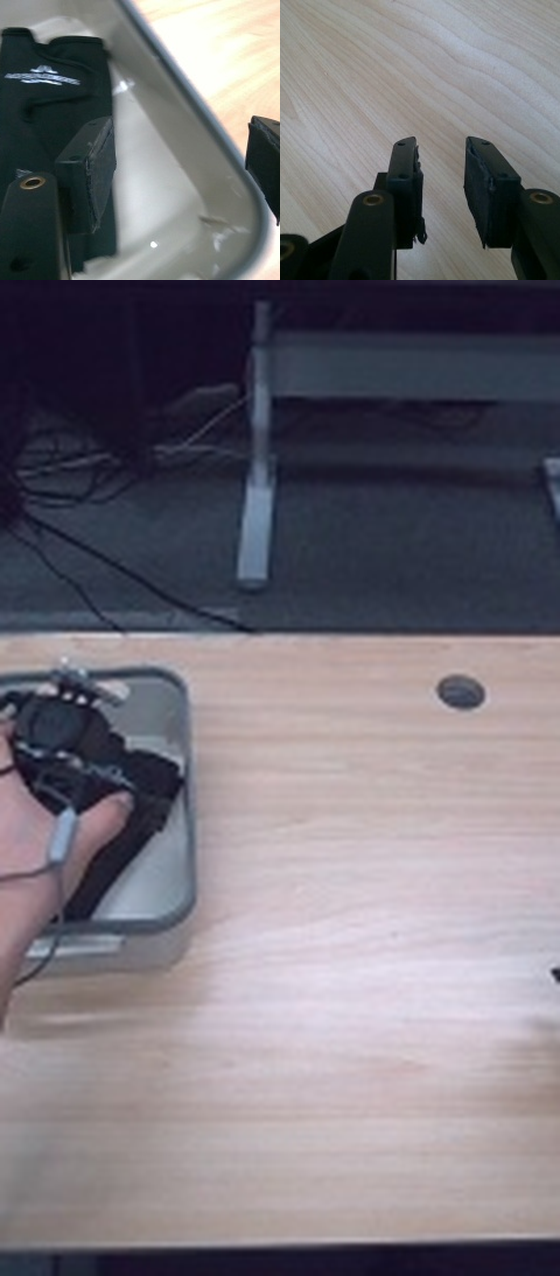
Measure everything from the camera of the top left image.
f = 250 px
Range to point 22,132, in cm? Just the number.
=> 19.1
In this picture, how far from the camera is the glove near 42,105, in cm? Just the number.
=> 19.7
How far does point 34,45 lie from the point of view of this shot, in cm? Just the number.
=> 20.6
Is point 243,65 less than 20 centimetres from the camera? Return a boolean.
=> false
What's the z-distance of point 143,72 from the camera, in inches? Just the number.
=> 8.0
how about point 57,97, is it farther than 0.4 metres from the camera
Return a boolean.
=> false
